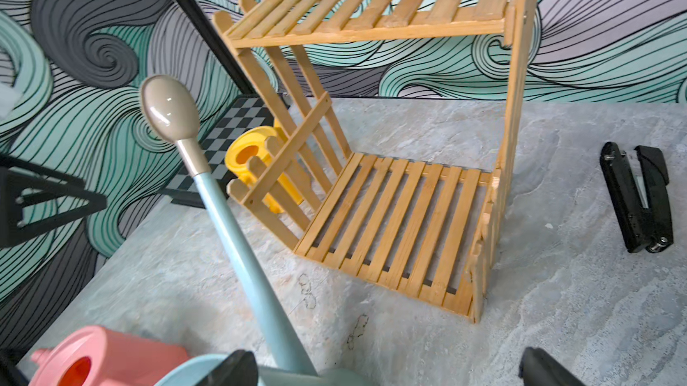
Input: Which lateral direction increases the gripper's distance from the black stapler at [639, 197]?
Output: Left.
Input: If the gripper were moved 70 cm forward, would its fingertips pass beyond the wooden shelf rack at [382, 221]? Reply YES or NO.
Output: YES.
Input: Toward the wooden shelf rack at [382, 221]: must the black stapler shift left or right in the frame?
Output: Left.
